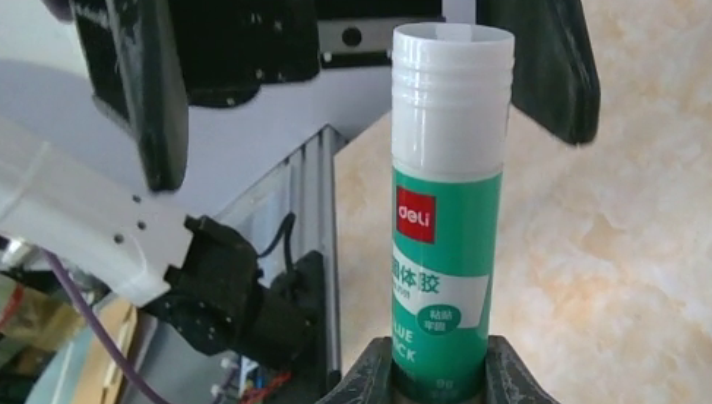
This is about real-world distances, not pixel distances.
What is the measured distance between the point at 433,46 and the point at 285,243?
0.581 m

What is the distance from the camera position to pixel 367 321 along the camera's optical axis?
21.26 inches

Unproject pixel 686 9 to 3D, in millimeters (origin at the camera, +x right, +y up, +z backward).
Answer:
(253, 149, -465)

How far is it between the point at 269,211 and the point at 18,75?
0.293 metres

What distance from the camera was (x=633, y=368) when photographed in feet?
1.099

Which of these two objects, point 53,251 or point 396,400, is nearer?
point 396,400

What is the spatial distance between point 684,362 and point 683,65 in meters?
0.231

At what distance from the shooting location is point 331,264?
626mm

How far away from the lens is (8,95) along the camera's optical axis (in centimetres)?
76.0

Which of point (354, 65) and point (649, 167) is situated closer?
point (354, 65)

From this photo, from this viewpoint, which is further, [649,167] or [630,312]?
[649,167]

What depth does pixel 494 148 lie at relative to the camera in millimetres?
103

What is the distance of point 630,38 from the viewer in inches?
19.41

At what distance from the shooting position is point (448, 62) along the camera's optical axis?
95 millimetres

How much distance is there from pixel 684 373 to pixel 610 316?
0.206 ft

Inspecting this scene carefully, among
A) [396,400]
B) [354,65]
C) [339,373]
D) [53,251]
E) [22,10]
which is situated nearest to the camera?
[396,400]

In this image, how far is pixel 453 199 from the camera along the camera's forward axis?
10.4 centimetres

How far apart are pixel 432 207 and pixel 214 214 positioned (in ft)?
2.675

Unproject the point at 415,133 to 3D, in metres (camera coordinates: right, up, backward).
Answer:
(0.010, 0.011, -0.102)

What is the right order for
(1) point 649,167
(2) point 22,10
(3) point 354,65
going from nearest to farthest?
1. (3) point 354,65
2. (2) point 22,10
3. (1) point 649,167

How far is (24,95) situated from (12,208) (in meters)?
0.370

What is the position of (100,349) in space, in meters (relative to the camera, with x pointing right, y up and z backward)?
(-0.340, -0.201, -0.900)

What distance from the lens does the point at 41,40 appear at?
32.1 cm
